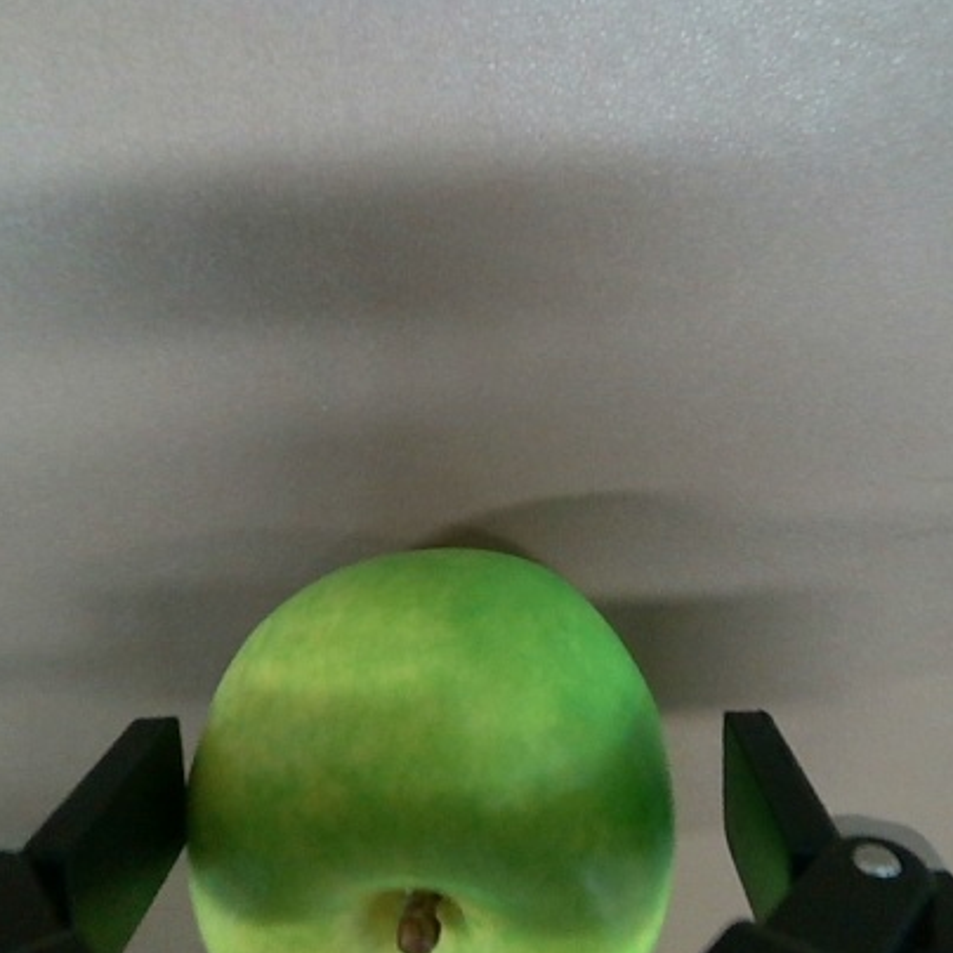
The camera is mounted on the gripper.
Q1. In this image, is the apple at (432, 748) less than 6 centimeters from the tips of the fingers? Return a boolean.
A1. true

